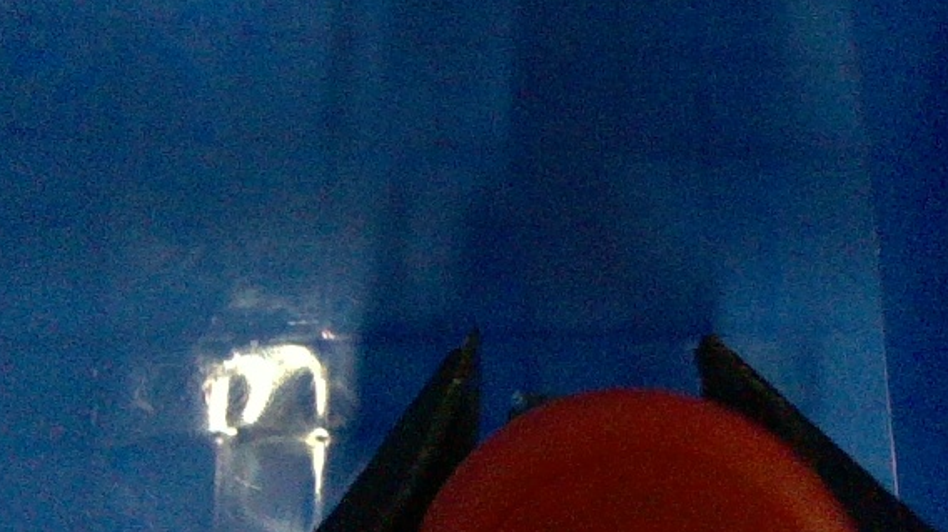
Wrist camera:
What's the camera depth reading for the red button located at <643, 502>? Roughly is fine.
Along the camera's viewing axis, the red button located at <643, 502> is 6 centimetres out.
